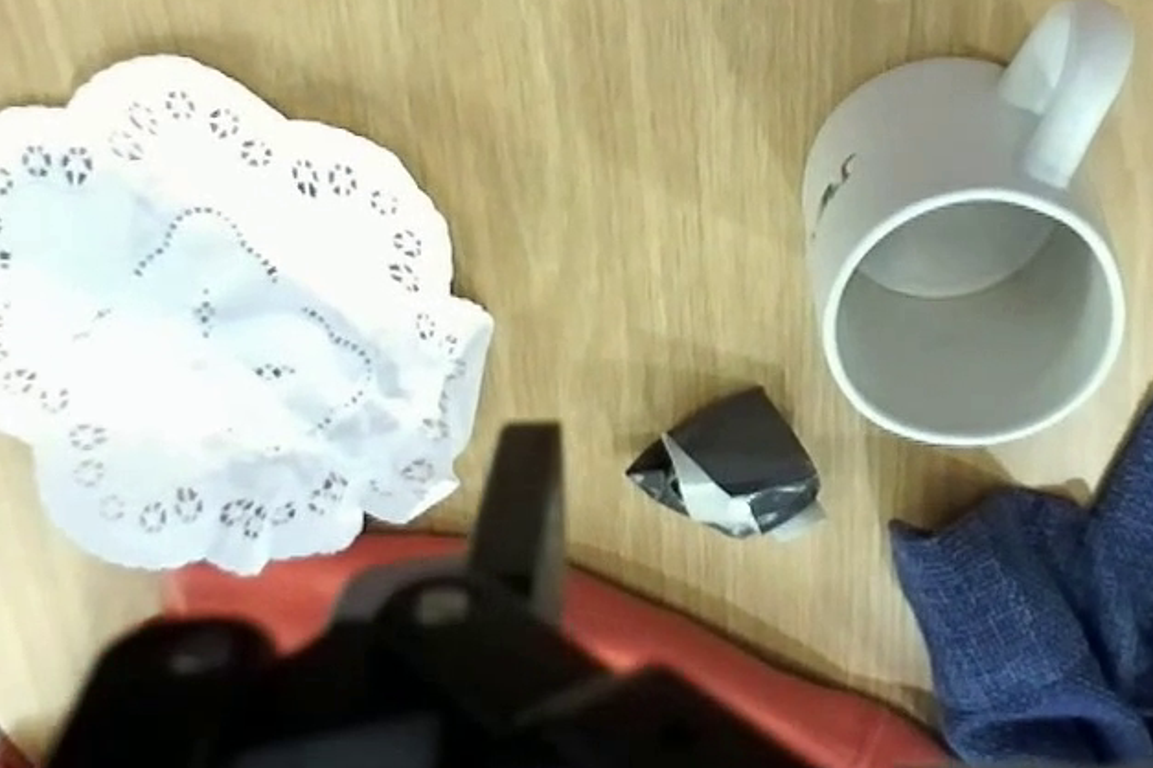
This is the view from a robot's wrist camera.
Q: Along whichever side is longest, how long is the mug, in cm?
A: 12.6
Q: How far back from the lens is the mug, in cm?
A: 48.7
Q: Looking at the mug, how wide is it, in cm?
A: 8.7
